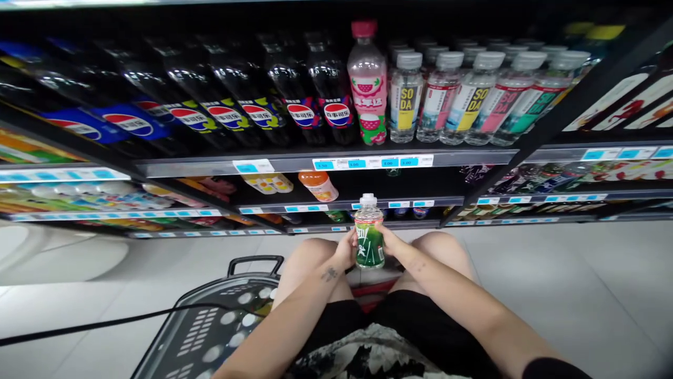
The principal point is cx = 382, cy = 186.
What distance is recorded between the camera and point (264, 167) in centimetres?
38.1

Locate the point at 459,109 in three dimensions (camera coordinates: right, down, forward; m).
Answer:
(0.146, -0.196, 0.319)

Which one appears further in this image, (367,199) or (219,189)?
(219,189)

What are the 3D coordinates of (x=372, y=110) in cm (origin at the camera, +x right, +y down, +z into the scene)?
(-2.0, -18.8, 30.9)

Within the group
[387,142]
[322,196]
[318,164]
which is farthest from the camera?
[322,196]

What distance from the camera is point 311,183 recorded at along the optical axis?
50.1 centimetres

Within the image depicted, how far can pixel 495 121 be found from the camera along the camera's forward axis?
0.331m

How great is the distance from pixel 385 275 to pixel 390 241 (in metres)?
0.661

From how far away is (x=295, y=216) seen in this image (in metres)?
0.873

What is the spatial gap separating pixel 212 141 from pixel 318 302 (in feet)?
1.638

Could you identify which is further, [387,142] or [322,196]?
[322,196]

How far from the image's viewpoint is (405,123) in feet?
1.166

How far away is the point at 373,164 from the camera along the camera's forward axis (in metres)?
0.390

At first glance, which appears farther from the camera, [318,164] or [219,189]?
[219,189]

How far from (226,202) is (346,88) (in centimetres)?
69.3

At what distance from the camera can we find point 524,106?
30.2 centimetres

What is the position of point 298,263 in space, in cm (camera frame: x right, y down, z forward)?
(-20.5, 24.3, 40.3)

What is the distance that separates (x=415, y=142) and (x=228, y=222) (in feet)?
3.627

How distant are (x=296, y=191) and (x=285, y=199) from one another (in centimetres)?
9.9

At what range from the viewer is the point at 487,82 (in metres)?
0.277

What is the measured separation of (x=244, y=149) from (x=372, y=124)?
0.313m

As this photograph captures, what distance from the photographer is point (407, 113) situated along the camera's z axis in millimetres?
331

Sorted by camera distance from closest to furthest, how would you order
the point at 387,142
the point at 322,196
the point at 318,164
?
the point at 318,164 → the point at 387,142 → the point at 322,196
